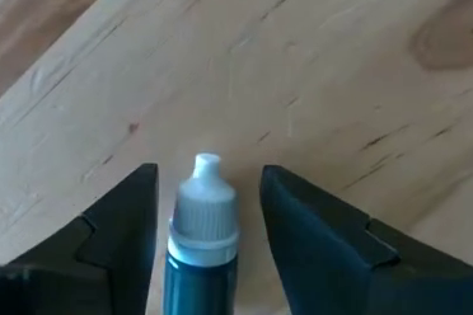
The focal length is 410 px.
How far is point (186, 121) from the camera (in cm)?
10.8
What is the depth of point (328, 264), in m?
0.073
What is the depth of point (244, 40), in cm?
10.1
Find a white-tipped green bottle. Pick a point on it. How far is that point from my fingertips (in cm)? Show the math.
Where the fingertips would meet: pixel (218, 186), depth ≈ 11.0 cm
White-tipped green bottle: pixel (205, 230), depth ≈ 9.9 cm
Forward = object depth − fingertip depth = 9.9 − 11.0 = -1.1 cm
Right of the fingertips ≈ -0.4 cm
Down from the fingertips ≈ 0.9 cm
Straight-line distance = √(forward² + right² + down²) = √((-1.1)² + (-0.4)² + 0.9²) = 1.5 cm
